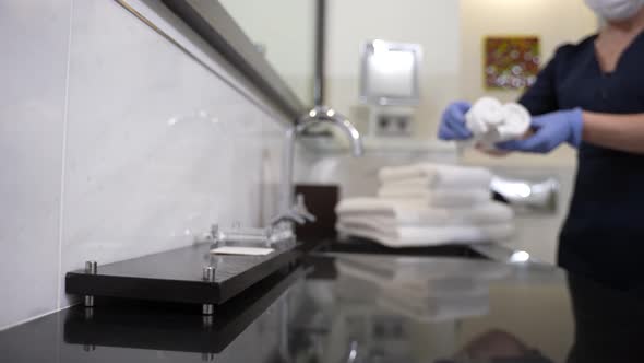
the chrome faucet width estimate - 0.16 metres
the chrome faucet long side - 0.28 metres
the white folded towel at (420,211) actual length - 0.41 metres
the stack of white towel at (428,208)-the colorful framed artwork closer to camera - the stack of white towel
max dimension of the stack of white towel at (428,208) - 0.40 metres
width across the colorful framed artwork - 0.21 metres
